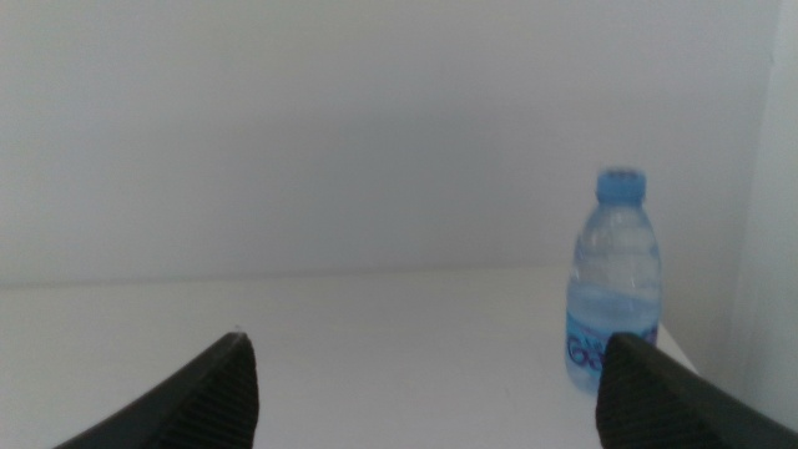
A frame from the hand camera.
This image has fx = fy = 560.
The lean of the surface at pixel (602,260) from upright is 18°.
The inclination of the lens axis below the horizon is 20°.
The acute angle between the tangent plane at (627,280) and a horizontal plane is 72°.
